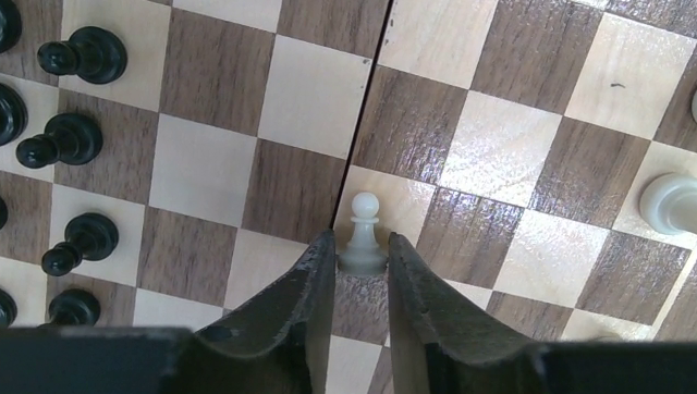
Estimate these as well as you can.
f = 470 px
Q: Along the viewing direction, how far away is point 8,123?
(a) 138 mm
(b) 75 mm
A: (a)
Q: Who's farther from the camera here, point 468,345 or point 251,171?
(a) point 251,171
(b) point 468,345
A: (a)
Q: Please report the distance between the lens and point 431,120.
(a) 139 mm
(b) 252 mm
(c) 77 mm
(d) 42 mm
A: (a)
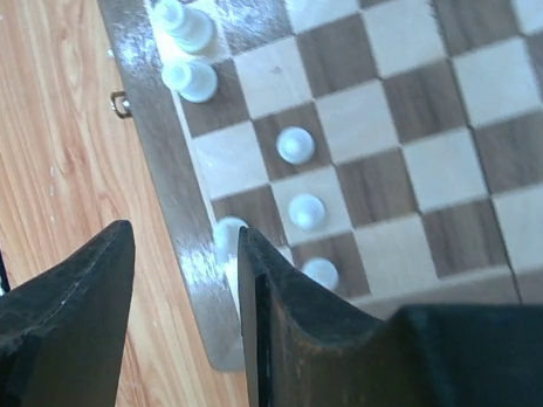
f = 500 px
Q: Along the viewing direction, how far away is point 387,259?
(a) 235 mm
(b) 122 mm
(c) 454 mm
A: (a)
Q: Who's farther from the camera here, point 282,139 or point 19,302?
(a) point 19,302
(b) point 282,139
A: (b)
Q: Please report the distance between the lens and point 435,74.
(a) 352 mm
(b) 222 mm
A: (b)
